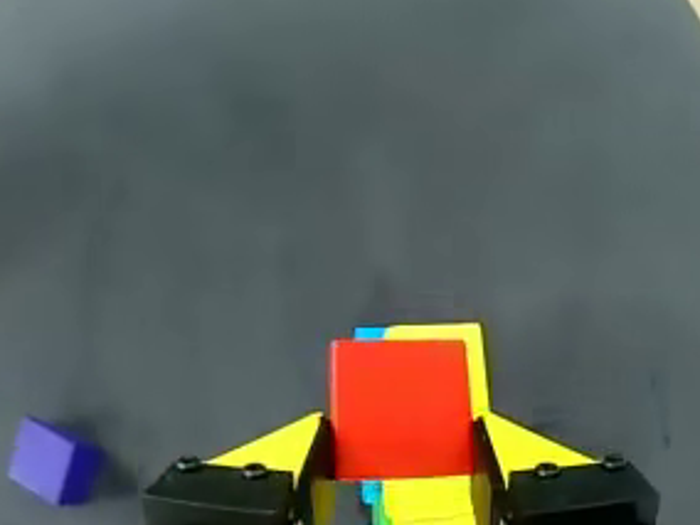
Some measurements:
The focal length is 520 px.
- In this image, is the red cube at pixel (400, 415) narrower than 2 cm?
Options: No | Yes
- No
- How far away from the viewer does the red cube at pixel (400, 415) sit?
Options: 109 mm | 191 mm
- 109 mm
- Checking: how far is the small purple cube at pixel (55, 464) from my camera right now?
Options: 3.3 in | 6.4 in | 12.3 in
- 6.4 in
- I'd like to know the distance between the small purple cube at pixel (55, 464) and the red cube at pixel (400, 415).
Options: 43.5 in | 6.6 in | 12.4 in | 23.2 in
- 6.6 in
